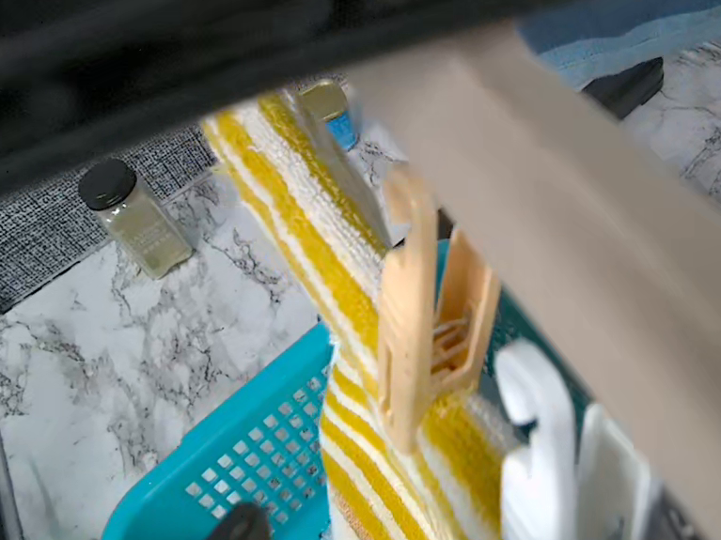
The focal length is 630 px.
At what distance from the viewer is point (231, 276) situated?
1.980ft

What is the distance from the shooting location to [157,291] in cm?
62.2

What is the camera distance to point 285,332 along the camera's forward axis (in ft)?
1.815

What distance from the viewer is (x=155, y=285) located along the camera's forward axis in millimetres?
626

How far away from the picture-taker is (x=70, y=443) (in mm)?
563

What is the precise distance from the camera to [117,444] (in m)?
0.548

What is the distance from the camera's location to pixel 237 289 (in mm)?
594

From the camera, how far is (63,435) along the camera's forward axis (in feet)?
1.869

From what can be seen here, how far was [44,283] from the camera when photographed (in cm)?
73.1
